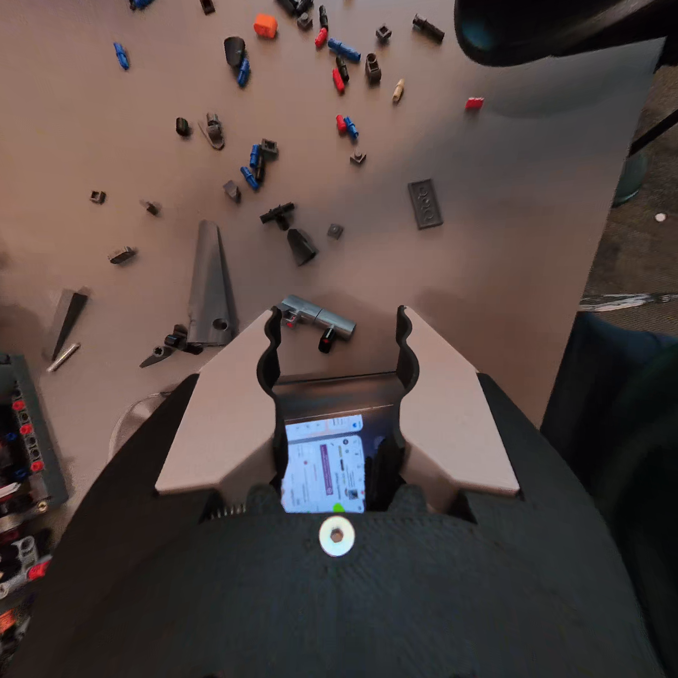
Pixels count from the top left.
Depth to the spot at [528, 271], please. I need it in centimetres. 18.3 cm
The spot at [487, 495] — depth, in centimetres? 5.9 cm
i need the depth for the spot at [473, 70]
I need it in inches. 7.7 in
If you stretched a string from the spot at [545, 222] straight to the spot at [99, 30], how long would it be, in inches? 13.6 in
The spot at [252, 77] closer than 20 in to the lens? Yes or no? yes
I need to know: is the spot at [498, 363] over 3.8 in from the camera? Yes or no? yes
